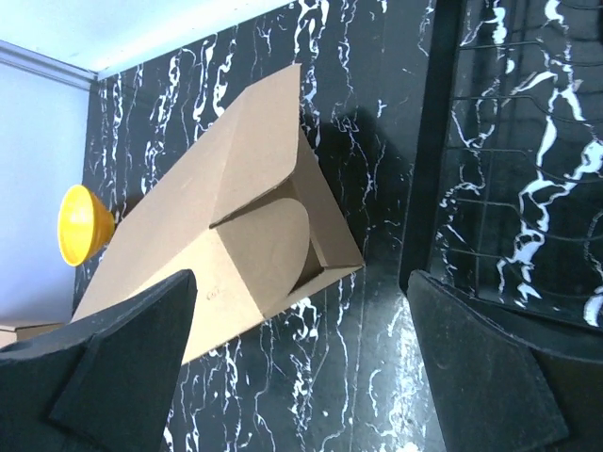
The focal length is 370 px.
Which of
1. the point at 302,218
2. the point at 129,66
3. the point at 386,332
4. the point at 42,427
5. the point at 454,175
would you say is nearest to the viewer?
the point at 42,427

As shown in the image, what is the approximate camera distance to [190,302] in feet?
0.460

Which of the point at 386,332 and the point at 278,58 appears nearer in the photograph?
the point at 386,332

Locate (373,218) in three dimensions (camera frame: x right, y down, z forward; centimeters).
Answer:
(5.9, -1.0, 32.2)

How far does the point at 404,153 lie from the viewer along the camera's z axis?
1.009 ft

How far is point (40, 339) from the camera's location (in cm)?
8.1

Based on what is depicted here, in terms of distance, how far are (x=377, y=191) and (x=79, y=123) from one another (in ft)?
2.111

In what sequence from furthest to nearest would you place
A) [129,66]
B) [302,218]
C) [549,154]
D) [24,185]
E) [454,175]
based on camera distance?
[24,185]
[129,66]
[454,175]
[549,154]
[302,218]

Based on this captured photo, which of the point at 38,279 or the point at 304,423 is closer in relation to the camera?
the point at 304,423

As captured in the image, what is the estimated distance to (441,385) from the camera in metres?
0.113

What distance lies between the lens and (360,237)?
0.329 m

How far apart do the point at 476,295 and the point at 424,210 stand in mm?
77

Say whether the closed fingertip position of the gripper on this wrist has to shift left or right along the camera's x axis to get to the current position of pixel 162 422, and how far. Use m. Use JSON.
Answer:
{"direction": "left", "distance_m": 0.043}

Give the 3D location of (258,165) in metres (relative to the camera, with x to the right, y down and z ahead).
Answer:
(-0.028, -0.039, 0.224)

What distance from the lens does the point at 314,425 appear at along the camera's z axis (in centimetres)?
34.7

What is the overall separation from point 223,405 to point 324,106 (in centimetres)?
34.7

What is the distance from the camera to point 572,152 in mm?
239

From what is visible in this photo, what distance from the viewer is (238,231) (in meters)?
0.209

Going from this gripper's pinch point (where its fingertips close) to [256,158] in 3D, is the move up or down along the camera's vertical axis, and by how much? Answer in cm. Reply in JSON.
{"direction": "up", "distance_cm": 6.4}

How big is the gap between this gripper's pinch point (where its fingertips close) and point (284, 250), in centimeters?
6.4

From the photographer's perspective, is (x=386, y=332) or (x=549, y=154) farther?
(x=386, y=332)

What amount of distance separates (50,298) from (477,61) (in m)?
0.772

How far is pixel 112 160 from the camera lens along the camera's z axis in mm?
612

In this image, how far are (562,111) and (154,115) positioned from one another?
0.503 metres

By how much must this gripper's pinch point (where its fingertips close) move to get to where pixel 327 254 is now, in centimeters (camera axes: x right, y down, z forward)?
(1.8, -0.1, 12.8)

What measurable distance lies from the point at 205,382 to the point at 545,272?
377mm

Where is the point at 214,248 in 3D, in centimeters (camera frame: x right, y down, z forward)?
(-5.1, 1.0, 20.9)
